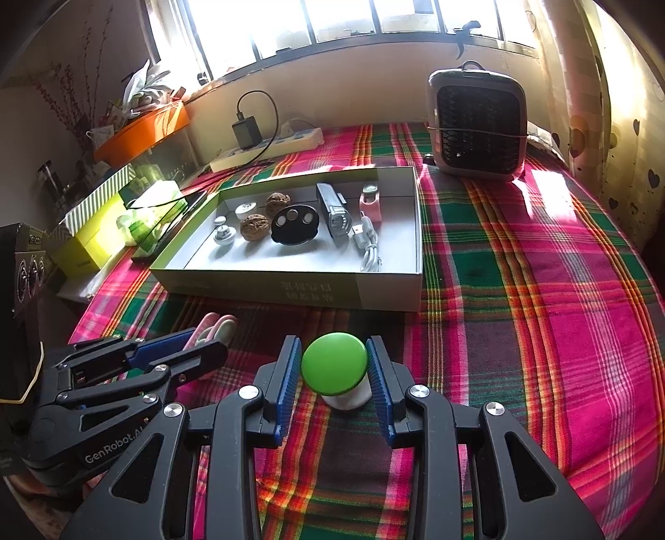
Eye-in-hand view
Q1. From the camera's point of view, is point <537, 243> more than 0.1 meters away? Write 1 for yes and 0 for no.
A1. 1

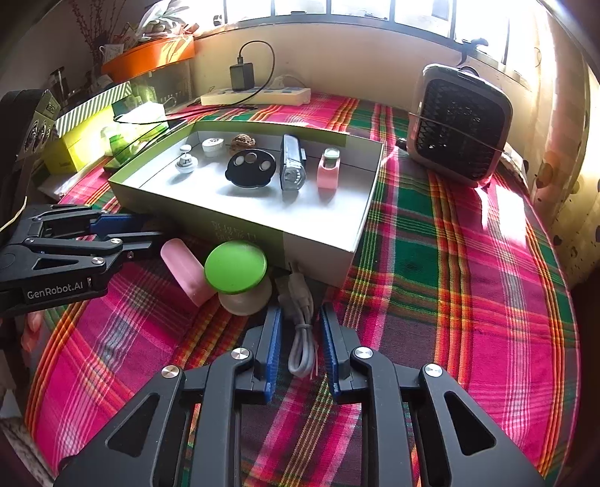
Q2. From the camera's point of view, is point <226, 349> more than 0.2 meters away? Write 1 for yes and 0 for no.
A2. 0

